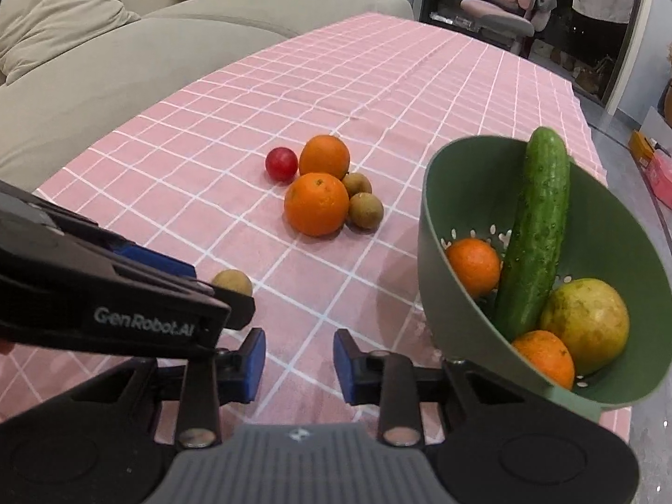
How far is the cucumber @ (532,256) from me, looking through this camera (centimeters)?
That's 18 centimeters.
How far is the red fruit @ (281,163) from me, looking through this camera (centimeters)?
That's 28 centimeters.
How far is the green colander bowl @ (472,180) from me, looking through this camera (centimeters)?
That's 22 centimeters.
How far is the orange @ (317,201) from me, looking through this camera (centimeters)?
That's 23 centimeters.
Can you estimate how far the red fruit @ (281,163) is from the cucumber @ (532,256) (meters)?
0.20 meters or so.
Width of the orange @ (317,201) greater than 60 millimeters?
No.
